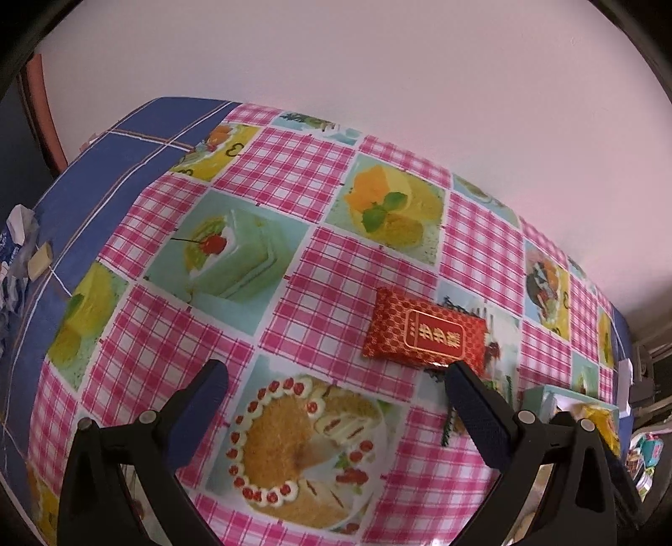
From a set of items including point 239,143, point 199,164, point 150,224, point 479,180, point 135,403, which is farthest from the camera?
point 479,180

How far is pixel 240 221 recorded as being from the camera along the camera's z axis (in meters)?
0.22

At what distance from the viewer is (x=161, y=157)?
24.2 centimetres

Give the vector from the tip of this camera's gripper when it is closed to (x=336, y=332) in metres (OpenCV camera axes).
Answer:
(0.001, -0.001, 0.063)

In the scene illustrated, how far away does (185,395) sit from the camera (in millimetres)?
75

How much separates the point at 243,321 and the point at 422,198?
0.23 meters

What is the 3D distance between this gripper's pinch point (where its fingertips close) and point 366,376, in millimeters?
65

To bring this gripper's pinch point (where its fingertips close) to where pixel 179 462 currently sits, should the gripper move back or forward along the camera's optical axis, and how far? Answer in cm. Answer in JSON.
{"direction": "back", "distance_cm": 7.4}

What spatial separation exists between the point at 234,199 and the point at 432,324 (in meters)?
0.22

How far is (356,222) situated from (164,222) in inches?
7.45

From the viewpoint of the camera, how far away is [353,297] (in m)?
0.21

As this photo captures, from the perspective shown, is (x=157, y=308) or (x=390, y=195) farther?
(x=390, y=195)

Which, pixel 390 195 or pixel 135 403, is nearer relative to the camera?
pixel 135 403

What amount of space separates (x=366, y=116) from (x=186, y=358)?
0.34 meters

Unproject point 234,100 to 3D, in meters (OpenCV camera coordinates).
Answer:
(-0.161, -0.303, 0.311)

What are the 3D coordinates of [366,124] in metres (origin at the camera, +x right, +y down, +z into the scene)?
(0.041, -0.220, 0.293)

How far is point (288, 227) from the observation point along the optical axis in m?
0.23

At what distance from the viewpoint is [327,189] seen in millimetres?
253

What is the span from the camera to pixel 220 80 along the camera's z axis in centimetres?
28.3

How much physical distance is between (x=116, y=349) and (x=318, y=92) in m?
0.37

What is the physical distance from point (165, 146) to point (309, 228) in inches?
9.70

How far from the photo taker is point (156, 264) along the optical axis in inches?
7.29

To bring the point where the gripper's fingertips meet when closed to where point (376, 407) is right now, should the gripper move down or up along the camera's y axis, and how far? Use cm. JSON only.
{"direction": "down", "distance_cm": 5.3}

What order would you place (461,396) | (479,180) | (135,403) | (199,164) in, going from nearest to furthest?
(461,396)
(135,403)
(199,164)
(479,180)

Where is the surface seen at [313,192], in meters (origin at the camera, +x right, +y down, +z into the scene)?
(-0.021, -0.097, 0.249)

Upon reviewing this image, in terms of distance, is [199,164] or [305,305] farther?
[199,164]

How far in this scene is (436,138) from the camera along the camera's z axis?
0.899 feet
